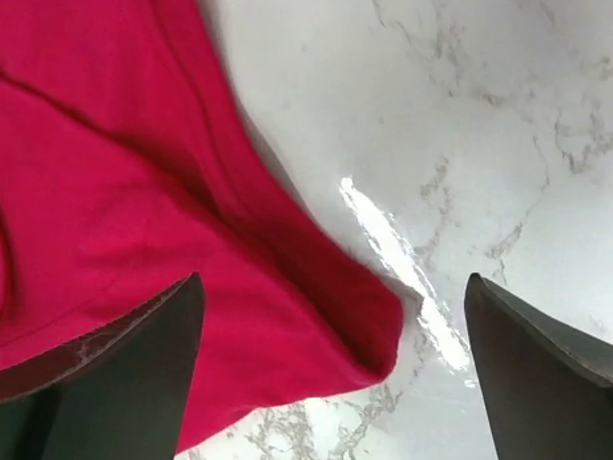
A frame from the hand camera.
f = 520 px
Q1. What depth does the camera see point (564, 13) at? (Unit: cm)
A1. 15.2 cm

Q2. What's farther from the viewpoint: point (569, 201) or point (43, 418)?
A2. point (569, 201)

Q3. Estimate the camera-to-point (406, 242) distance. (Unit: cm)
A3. 19.7 cm

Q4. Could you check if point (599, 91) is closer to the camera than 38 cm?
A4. yes

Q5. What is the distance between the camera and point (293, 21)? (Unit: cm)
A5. 18.8 cm

